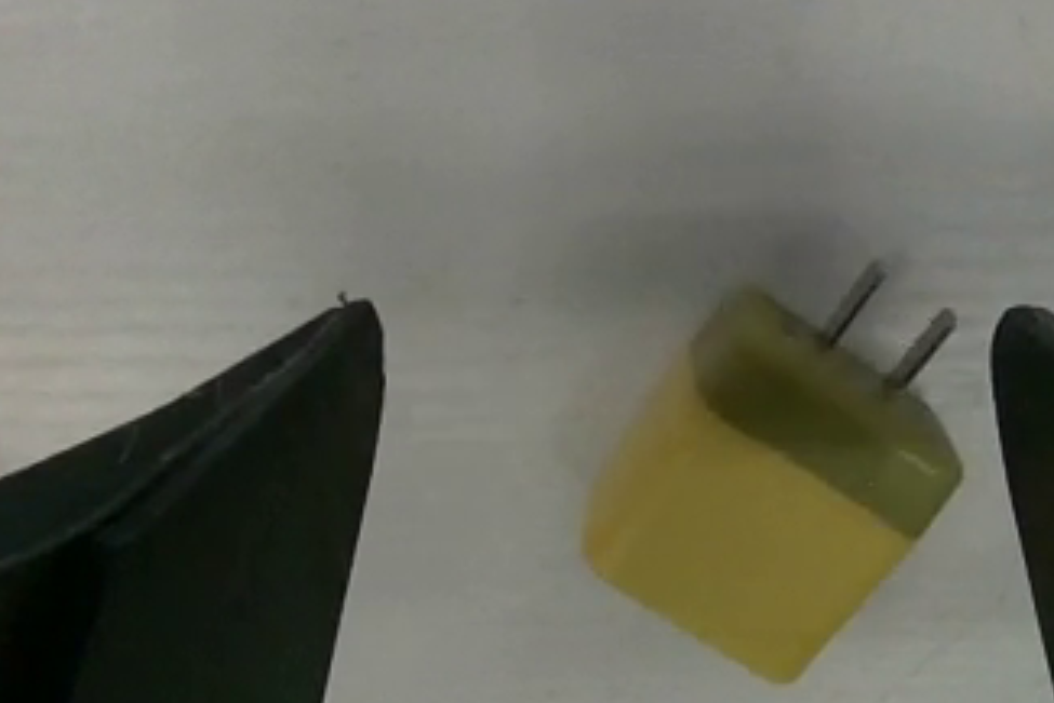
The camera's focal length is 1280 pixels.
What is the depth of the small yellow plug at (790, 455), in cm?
18.5
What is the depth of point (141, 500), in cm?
8.9
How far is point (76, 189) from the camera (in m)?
0.193
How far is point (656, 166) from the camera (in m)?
0.197
